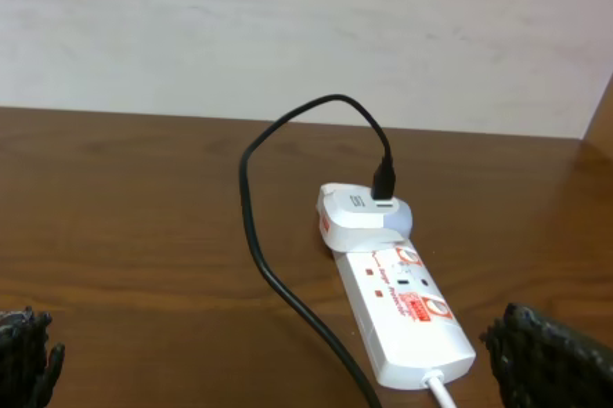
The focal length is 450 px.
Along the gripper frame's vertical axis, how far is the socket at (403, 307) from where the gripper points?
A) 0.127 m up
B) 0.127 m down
B
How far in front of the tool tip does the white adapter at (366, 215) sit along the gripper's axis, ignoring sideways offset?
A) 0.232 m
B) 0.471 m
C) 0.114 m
A
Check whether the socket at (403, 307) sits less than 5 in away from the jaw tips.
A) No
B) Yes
A
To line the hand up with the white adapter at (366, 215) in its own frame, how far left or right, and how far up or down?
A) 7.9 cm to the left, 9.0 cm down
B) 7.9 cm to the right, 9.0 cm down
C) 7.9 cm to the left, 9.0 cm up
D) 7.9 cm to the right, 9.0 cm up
B
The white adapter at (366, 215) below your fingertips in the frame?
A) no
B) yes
A
